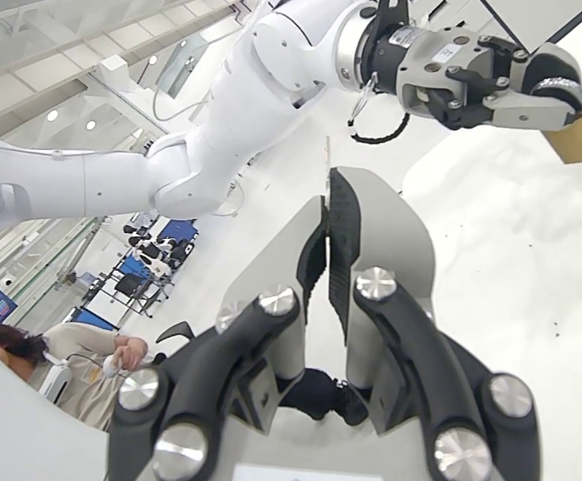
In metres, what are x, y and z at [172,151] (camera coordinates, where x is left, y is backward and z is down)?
(0.157, -0.509, -0.121)

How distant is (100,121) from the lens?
553.0 cm

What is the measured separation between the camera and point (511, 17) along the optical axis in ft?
5.394

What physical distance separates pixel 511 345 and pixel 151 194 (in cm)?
44.4

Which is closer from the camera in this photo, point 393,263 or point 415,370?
point 415,370

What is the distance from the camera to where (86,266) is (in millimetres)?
5174

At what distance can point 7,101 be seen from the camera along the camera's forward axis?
13.839 ft

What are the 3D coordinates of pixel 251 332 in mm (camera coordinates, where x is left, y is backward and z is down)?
(8, -81, 19)

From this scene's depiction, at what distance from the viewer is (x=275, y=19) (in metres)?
0.327

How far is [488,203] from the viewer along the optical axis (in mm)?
377

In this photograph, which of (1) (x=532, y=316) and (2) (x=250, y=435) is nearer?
(2) (x=250, y=435)

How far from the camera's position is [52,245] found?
515.7 centimetres

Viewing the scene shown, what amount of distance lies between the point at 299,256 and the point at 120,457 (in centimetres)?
5.9

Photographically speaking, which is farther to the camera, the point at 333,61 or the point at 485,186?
the point at 485,186

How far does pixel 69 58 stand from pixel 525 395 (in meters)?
5.999

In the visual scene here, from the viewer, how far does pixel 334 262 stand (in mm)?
120

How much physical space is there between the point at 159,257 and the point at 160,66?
2.882 metres

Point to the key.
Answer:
(327,177)
